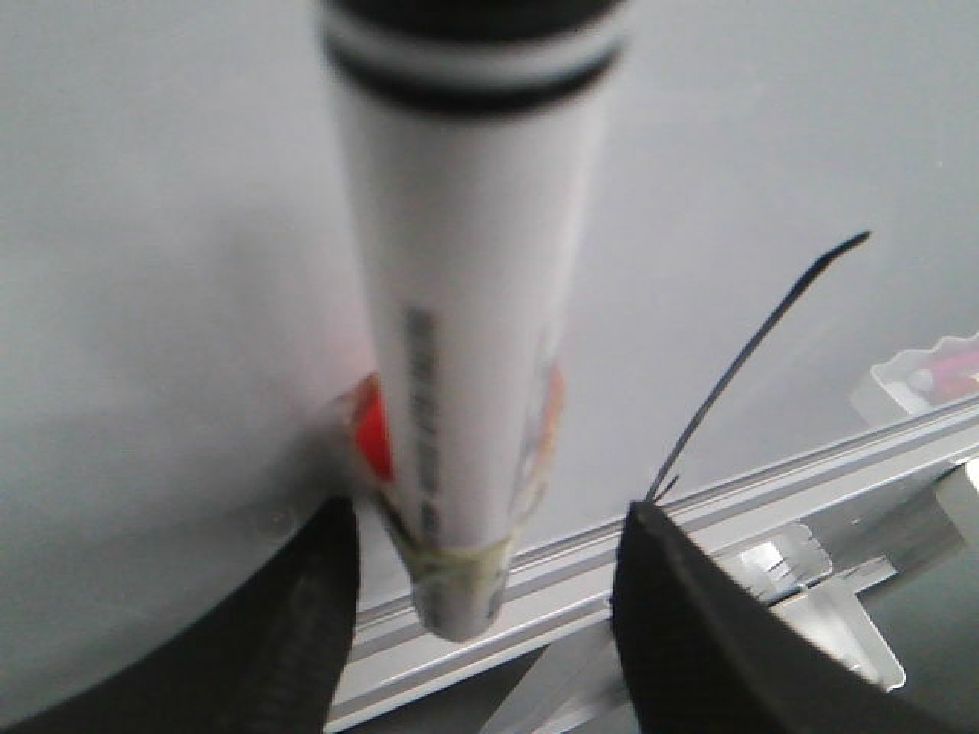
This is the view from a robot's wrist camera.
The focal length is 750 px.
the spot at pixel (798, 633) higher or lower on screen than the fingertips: Lower.
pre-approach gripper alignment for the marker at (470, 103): 0.002 m left, 0.068 m up.
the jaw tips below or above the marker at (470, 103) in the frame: Below.
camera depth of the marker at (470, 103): 0.060 m.
